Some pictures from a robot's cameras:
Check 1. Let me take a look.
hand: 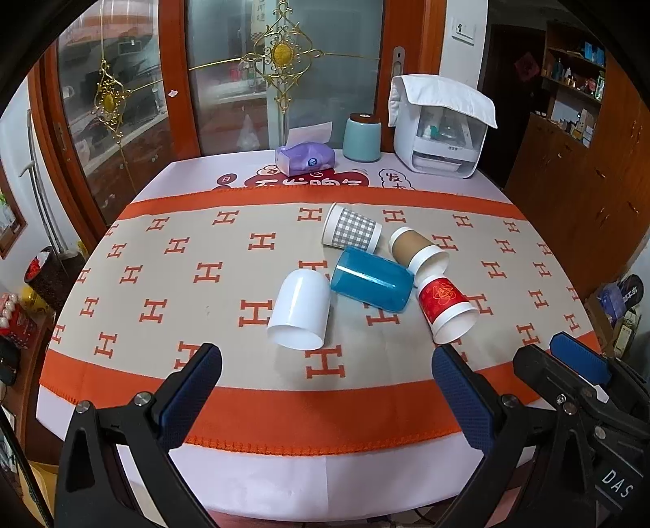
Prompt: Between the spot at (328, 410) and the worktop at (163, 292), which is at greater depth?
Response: The worktop at (163, 292)

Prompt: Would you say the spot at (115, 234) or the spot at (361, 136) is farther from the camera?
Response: The spot at (361, 136)

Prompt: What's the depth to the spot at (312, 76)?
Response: 589 millimetres

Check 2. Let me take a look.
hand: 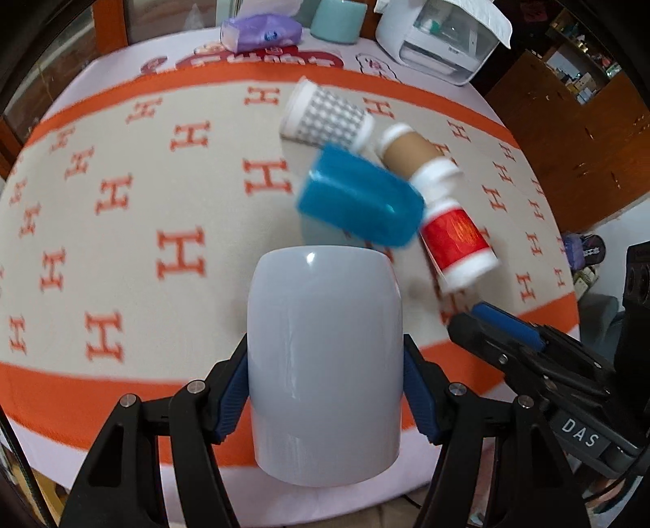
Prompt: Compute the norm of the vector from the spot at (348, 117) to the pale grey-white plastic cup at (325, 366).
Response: 229 millimetres

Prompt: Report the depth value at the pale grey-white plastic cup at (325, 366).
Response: 79 millimetres

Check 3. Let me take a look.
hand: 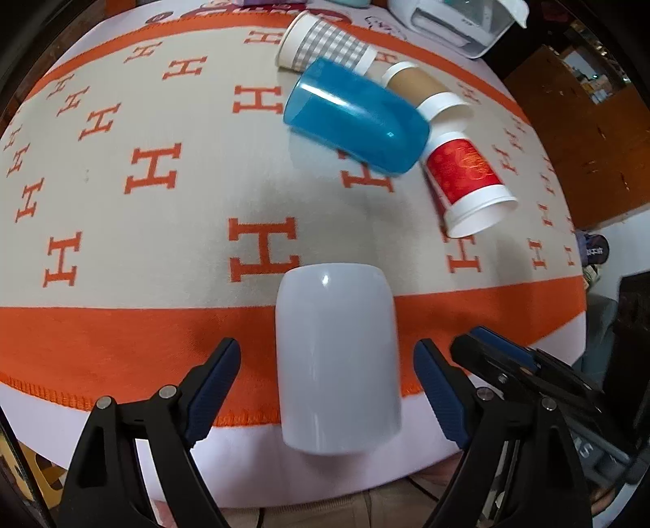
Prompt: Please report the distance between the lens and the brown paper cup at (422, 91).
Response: 169 millimetres

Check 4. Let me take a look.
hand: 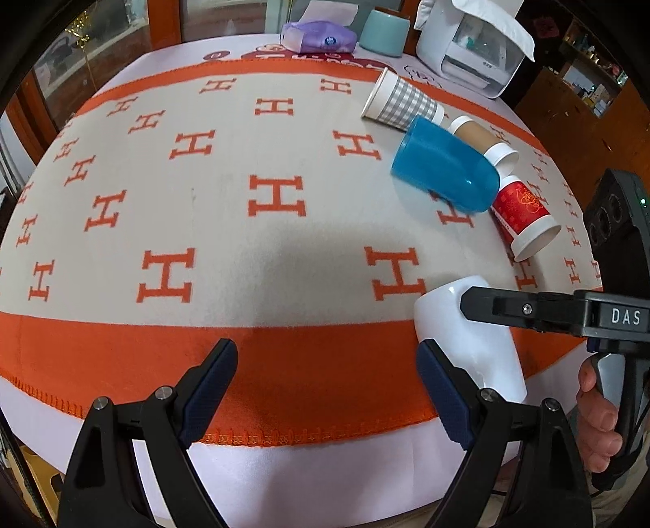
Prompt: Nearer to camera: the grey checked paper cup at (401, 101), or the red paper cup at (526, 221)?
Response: The red paper cup

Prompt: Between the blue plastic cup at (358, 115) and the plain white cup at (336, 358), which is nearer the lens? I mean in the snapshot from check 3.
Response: The plain white cup

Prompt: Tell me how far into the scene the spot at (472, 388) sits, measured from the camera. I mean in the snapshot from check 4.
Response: 70 millimetres

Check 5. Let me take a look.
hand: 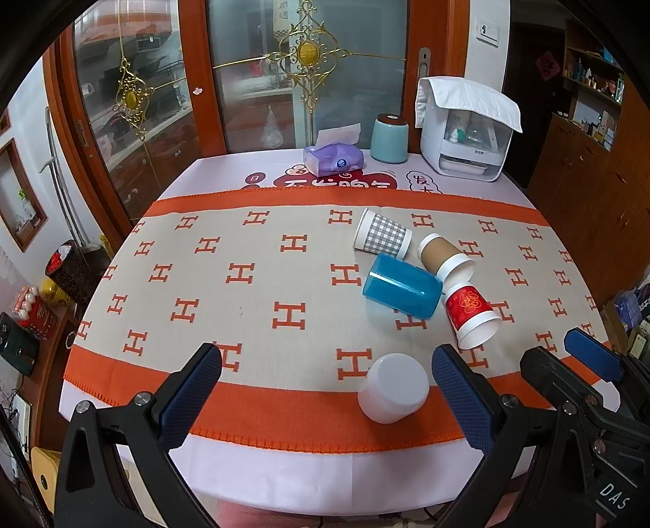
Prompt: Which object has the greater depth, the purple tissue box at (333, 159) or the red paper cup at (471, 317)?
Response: The purple tissue box

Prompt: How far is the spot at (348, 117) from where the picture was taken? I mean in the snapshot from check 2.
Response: 212 millimetres

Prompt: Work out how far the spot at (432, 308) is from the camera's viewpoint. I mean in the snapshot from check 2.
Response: 235 millimetres

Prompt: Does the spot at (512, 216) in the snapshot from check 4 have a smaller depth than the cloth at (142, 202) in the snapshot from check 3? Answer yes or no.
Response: No

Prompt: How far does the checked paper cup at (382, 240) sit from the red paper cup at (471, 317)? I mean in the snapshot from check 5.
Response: 180 millimetres

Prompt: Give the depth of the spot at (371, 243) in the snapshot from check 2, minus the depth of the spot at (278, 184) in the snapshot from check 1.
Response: -331 millimetres

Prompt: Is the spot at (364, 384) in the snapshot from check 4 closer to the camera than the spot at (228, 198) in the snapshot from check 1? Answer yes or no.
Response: Yes

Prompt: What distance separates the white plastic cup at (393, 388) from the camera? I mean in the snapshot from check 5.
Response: 198 millimetres

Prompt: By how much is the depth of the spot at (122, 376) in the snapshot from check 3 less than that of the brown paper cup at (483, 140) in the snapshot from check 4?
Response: 98 millimetres

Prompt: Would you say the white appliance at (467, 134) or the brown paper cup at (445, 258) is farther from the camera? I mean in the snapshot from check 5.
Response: The white appliance

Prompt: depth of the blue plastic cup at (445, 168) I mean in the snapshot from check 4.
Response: 189 millimetres

